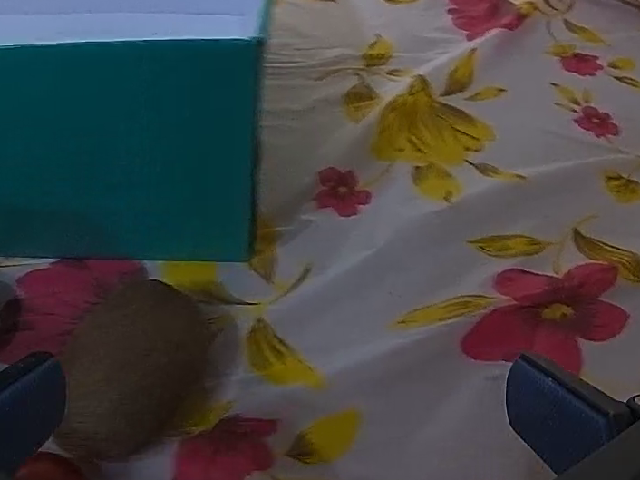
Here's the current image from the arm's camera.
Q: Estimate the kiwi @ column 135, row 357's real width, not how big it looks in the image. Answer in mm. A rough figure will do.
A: 45mm
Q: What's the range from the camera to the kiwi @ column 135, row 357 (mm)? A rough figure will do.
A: 216mm
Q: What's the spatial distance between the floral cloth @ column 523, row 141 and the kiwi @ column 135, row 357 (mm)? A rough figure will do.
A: 251mm
